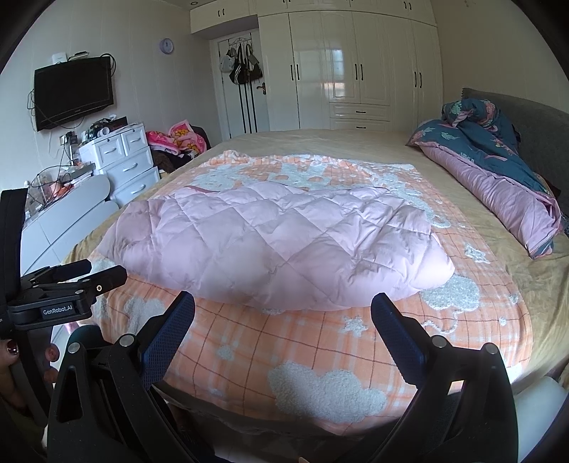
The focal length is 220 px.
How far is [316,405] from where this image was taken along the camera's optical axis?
0.645 ft

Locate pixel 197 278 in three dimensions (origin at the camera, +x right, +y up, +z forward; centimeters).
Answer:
(-11.5, -6.0, 27.3)

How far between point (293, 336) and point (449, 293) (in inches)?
9.97

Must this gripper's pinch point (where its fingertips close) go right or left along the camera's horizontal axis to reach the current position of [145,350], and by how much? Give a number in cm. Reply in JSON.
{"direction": "left", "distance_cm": 5.4}

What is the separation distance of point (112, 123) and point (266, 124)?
2403 millimetres

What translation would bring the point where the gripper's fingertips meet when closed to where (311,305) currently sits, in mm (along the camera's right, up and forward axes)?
(34, -53, 133)

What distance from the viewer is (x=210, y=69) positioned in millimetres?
2682

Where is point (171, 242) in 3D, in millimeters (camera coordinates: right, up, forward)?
(-164, -12, 291)

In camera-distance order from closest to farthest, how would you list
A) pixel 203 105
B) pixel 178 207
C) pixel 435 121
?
pixel 178 207
pixel 435 121
pixel 203 105

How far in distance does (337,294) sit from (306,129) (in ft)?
5.91

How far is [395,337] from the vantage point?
7.9cm

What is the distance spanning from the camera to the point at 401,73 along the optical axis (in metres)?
1.88

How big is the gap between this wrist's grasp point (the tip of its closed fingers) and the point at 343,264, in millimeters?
136

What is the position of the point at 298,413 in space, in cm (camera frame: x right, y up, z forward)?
(1.9, -21.8, 19.8)

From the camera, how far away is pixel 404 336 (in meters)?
0.07

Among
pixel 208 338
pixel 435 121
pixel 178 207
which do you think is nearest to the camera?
pixel 208 338

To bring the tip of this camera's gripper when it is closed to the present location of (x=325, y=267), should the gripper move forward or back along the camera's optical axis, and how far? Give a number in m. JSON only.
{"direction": "forward", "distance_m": 0.116}

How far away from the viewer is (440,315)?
0.24 m

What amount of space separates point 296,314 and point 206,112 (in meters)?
3.44

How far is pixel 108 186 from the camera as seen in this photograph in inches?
42.97

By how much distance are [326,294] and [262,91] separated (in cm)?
341.7

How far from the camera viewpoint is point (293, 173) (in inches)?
30.84

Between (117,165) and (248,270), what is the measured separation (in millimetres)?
1609

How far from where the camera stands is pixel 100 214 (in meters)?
1.04

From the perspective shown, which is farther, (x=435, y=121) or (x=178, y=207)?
(x=435, y=121)

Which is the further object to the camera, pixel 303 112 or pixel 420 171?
pixel 303 112

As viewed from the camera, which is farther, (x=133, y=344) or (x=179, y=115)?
(x=179, y=115)
